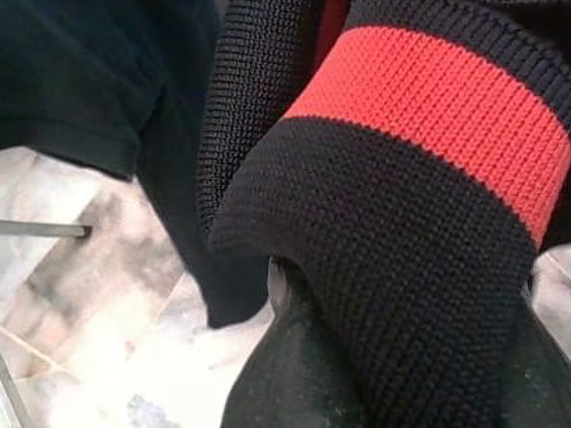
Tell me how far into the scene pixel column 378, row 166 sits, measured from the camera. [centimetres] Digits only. 6.0
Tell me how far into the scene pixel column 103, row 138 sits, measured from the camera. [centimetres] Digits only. 43.9
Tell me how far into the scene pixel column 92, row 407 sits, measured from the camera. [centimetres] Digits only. 86.4
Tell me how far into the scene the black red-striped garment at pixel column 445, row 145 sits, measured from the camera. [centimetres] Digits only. 6.0
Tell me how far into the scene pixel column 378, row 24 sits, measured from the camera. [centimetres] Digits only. 7.1
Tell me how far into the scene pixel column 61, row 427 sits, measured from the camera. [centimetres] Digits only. 85.6
